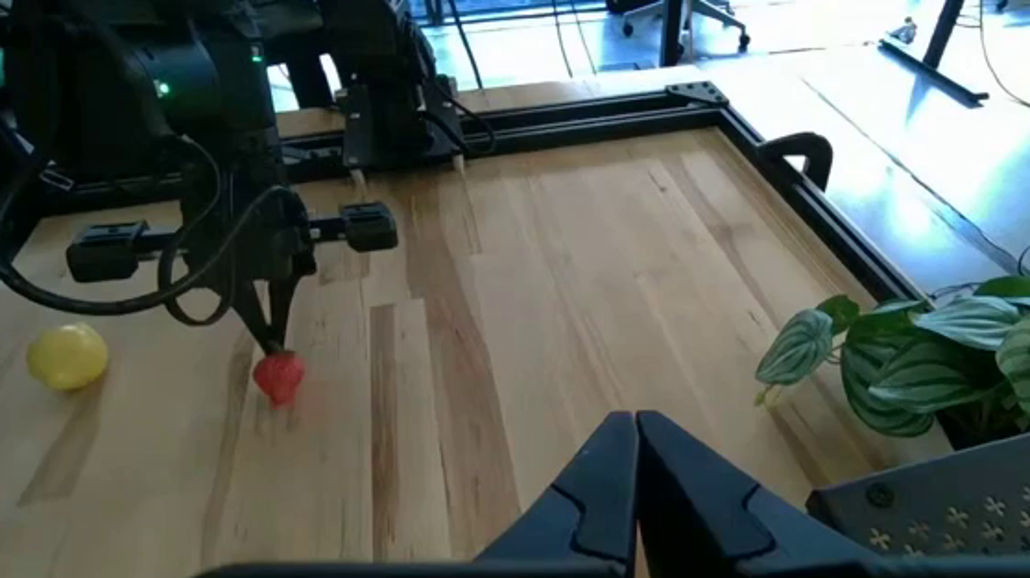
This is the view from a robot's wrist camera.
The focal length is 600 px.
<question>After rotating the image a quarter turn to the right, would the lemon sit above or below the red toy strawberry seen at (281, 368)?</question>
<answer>above</answer>
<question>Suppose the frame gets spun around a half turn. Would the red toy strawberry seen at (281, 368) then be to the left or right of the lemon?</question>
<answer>left</answer>
